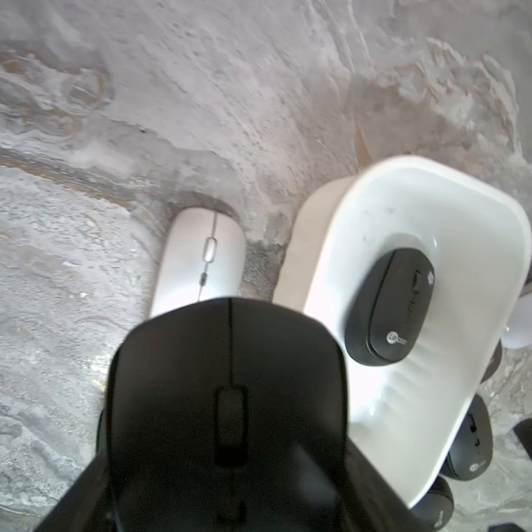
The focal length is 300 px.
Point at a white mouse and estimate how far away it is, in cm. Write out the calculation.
Location: (202, 263)
Edge pixels: (162, 259), (241, 277)
Size in the image = sqrt((241 - 162)**2 + (277 - 259)**2) = 81 px
Actual size ~ 5.5 cm
Distance = focal length * actual size / size in the image = 300 * 5.5 / 81 = 20.4 cm
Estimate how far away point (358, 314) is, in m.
0.233
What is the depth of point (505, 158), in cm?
25.7
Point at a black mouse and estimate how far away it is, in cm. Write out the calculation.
Location: (389, 309)
Edge pixels: (368, 364), (411, 248)
Size in the image = sqrt((411 - 368)**2 + (364 - 248)**2) = 124 px
Actual size ~ 9.3 cm
Distance = focal length * actual size / size in the image = 300 * 9.3 / 124 = 22.5 cm
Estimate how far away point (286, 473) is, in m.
0.063
